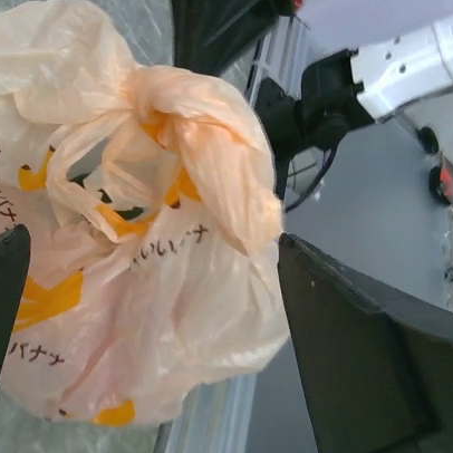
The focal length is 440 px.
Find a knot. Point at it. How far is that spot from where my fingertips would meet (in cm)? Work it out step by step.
Where the fingertips would meet: pixel (152, 241), depth ≈ 14.9 cm
Knot: pixel (190, 135), depth ≈ 20.5 cm
Forward = object depth − fingertip depth = 20.5 − 14.9 = 5.6 cm
Right of the fingertips ≈ 1.5 cm
Down from the fingertips ≈ -4.3 cm
Straight-line distance = √(forward² + right² + down²) = √(5.6² + 1.5² + (-4.3)²) = 7.2 cm
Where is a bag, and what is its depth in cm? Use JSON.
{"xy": [94, 276], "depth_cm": 24.0}
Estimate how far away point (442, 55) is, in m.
0.399
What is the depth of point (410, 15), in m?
0.687
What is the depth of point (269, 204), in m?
0.192
